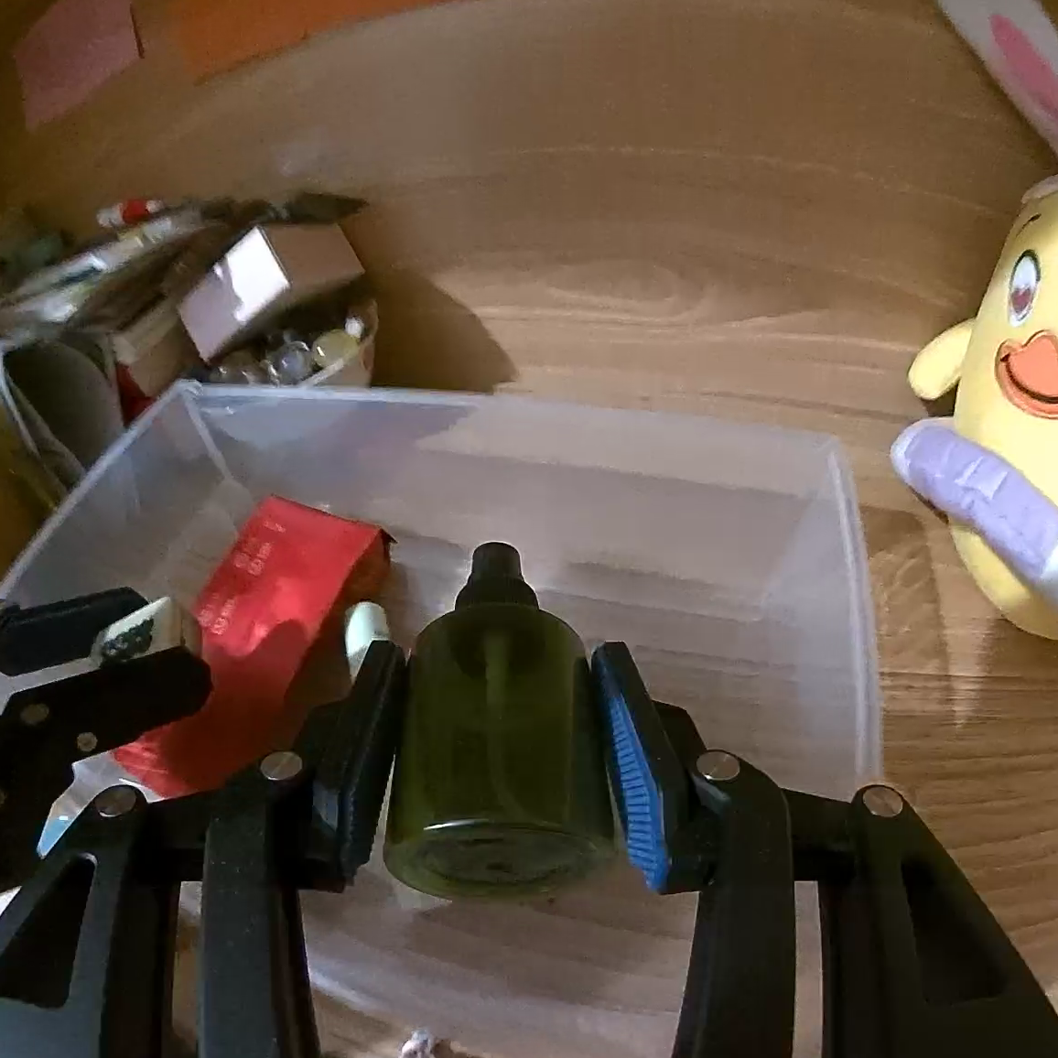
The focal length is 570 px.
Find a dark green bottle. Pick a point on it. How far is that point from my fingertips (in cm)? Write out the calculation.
Where the fingertips would meet: pixel (497, 675), depth ≈ 12.9 cm
Dark green bottle: pixel (501, 790), depth ≈ 8.1 cm
Forward = object depth − fingertip depth = 8.1 − 12.9 = -4.8 cm
Right of the fingertips ≈ 0.0 cm
Down from the fingertips ≈ 0.6 cm
Straight-line distance = √(forward² + right² + down²) = √((-4.8)² + 0.0² + 0.6²) = 4.8 cm
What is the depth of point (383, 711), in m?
0.094
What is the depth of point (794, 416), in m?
0.270
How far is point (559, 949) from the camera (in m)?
0.124
